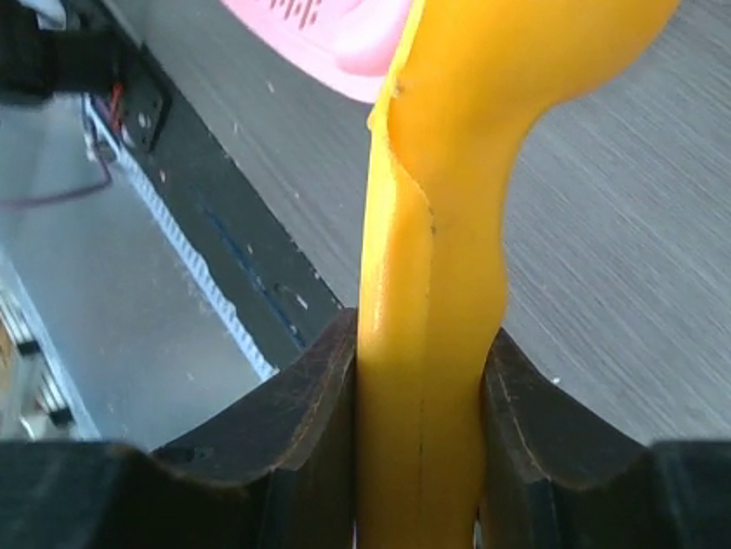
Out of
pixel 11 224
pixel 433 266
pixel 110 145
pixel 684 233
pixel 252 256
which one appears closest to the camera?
pixel 433 266

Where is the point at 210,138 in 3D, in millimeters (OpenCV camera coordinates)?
(-128, -115, 581)

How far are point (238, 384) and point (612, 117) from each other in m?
0.411

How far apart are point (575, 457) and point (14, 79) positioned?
0.621m

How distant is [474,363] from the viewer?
0.113 metres

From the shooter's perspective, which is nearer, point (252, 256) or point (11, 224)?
point (252, 256)

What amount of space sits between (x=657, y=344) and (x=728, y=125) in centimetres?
11.1

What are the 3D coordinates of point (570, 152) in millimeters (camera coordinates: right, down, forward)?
(107, -64, 344)

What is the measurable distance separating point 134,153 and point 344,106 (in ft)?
0.997

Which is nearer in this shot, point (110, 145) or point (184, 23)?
point (184, 23)

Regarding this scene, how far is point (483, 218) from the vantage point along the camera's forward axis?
0.109 meters

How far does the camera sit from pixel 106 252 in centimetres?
76.4

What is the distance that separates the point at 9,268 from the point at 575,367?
88.4 cm

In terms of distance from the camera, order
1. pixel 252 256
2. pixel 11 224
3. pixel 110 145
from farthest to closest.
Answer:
pixel 11 224
pixel 110 145
pixel 252 256

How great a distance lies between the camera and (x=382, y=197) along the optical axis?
4.28 inches

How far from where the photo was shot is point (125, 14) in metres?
0.651

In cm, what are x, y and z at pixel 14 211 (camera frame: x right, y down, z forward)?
(-46.5, -8.6, 94.9)

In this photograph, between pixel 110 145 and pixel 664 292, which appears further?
pixel 110 145

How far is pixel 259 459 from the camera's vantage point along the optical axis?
0.075 metres

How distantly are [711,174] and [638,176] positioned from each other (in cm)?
3.5

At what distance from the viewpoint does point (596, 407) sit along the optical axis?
36.1cm

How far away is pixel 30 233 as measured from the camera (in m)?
0.921

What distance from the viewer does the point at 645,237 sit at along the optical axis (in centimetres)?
32.3
